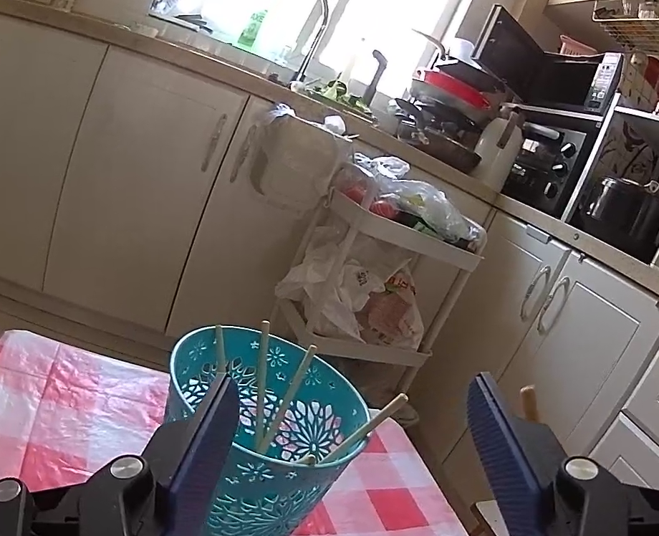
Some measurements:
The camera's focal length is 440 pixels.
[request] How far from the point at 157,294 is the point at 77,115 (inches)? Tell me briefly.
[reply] Around 20.3 inches, point to point.
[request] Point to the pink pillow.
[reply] This photo doesn't show any pink pillow.
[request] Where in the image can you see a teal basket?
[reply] 252,491
